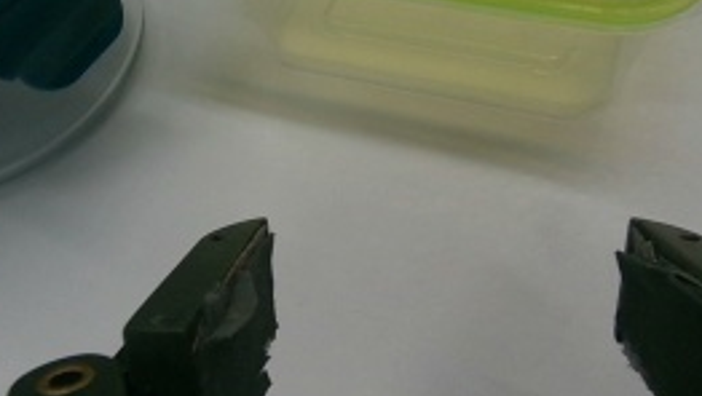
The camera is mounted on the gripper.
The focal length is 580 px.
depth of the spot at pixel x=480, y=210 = 17 cm.
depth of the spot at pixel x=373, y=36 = 21 cm.
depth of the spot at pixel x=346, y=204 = 18 cm.
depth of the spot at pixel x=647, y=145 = 17 cm.
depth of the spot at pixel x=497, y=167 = 18 cm.
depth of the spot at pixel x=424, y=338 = 15 cm.
